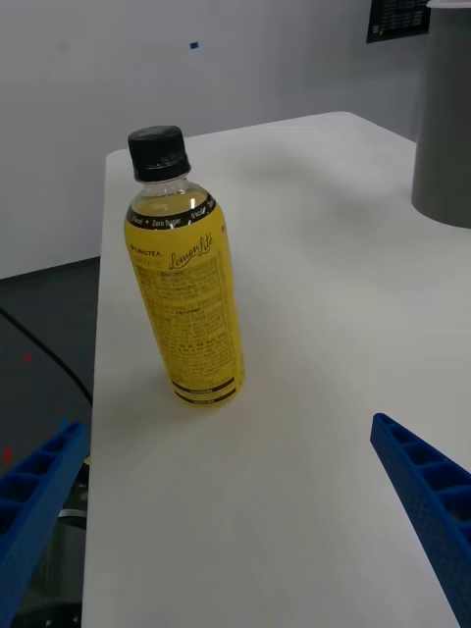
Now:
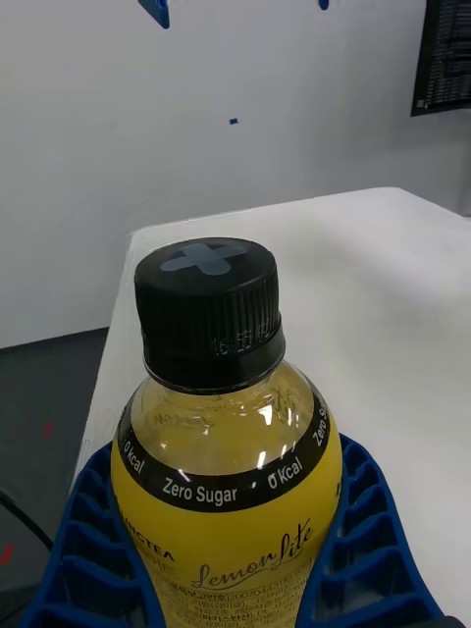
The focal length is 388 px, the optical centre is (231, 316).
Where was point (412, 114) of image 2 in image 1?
[368, 40]
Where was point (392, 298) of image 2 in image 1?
[334, 197]
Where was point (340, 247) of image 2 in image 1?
[294, 161]
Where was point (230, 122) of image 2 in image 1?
[190, 46]
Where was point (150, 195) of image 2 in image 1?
[113, 125]
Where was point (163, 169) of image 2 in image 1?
[124, 96]
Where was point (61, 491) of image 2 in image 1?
[50, 405]
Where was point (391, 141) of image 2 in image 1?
[348, 70]
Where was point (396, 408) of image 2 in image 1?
[329, 264]
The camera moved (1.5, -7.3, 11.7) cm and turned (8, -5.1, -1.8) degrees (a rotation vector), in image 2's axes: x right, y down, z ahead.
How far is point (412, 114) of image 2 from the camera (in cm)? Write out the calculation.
Match in image 1: (368, 40)
Lens distortion: too large to triangulate
Depth ≈ 130.1 cm
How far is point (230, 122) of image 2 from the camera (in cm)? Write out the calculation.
Match in image 1: (190, 46)
Lens distortion: too large to triangulate
Depth ≈ 150.8 cm
